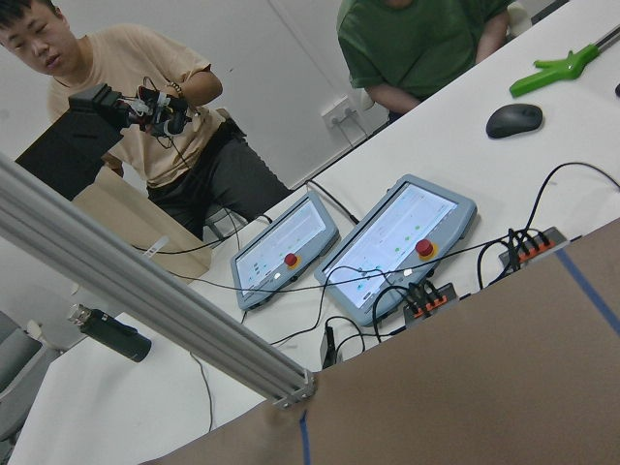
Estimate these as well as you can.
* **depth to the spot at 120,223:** 1.181 m.
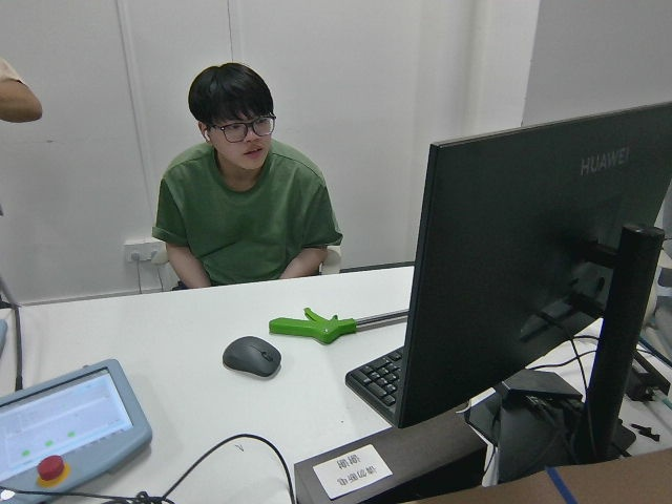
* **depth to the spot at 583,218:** 0.554 m.
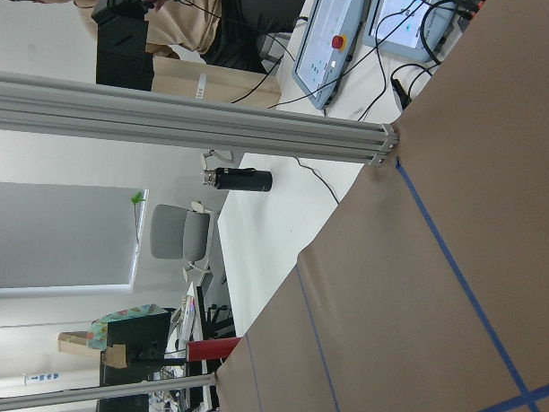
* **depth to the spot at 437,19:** 0.671 m.
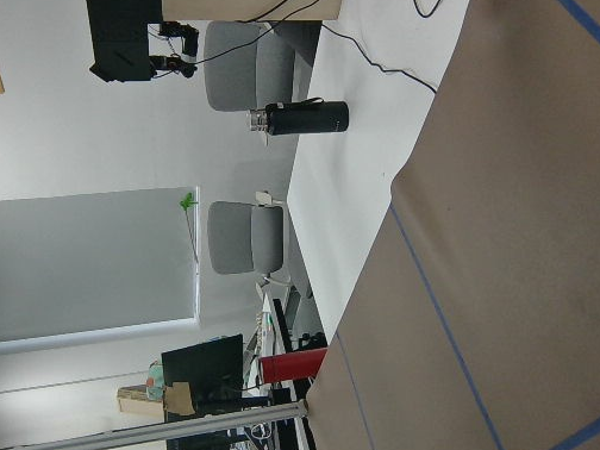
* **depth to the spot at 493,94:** 0.577 m.
